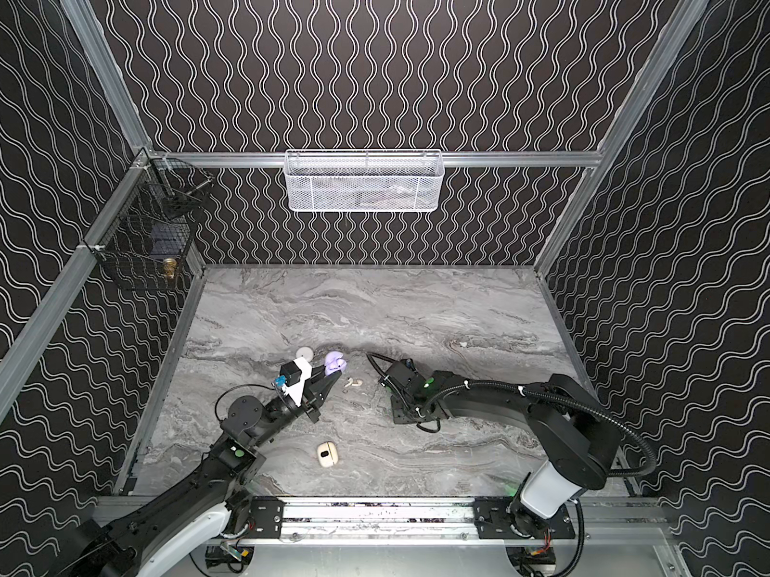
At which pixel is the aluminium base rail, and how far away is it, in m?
(308, 521), 0.770 m
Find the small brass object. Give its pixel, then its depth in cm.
(168, 263), 83.7 cm
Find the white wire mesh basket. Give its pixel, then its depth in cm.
(351, 181), 103.9 cm
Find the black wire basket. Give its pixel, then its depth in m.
(147, 231), 0.962 m
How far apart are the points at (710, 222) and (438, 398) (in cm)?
59.6
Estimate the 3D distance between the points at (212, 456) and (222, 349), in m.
0.457
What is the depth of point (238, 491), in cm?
62.4
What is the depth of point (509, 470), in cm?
82.3
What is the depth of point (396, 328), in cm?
107.6
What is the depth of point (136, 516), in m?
0.479
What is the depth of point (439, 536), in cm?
75.0
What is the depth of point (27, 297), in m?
0.610
